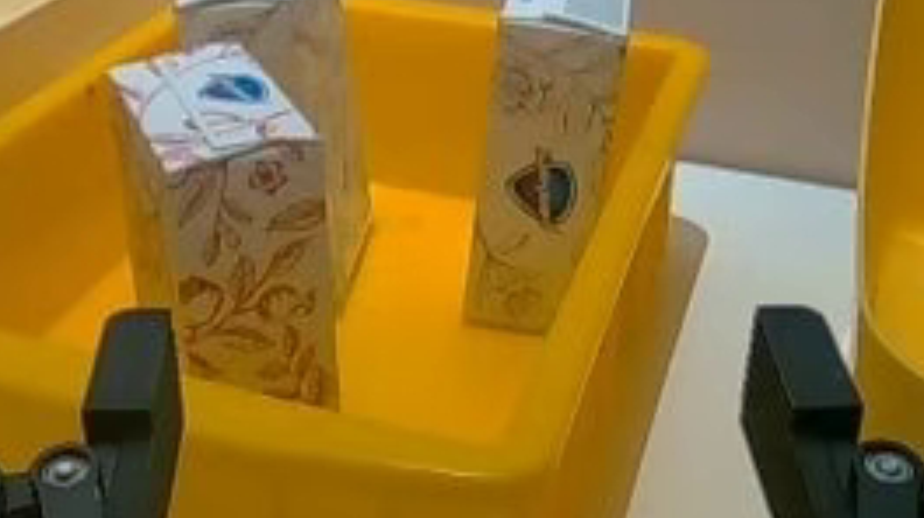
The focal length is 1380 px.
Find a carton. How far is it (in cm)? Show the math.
Pixel: (565, 22)
Endpoints: (489, 134), (607, 150)
Apparent span = √((607 − 489)² + (150 − 134)²) = 119 px
True span ≈ 3.3 cm
Depth = focal length × true span / apparent span = 1380 × 3.3 / 119 = 38.3 cm
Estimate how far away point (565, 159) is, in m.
0.38
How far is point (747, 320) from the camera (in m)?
0.43
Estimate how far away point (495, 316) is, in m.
0.41
